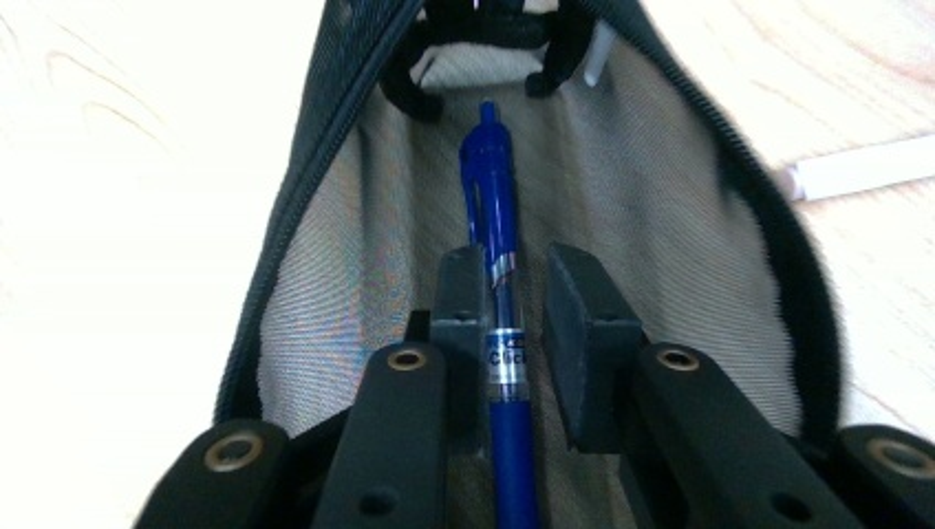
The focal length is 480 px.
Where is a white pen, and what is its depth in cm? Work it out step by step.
Position in the image: (872, 166)
Endpoints: (854, 148), (863, 191)
Apparent size = sqrt((863 - 854)^2 + (191 - 148)^2) = 44 px
Actual size: about 1.3 cm
Depth = focal length * actual size / apparent size = 480 * 1.3 / 44 = 14.2 cm
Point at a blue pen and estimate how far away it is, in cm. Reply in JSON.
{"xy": [492, 186], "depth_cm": 13.9}
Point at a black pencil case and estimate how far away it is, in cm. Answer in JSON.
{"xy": [686, 221], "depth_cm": 15.2}
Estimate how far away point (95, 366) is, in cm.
15.6
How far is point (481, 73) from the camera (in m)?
0.163
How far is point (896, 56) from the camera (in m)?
0.159
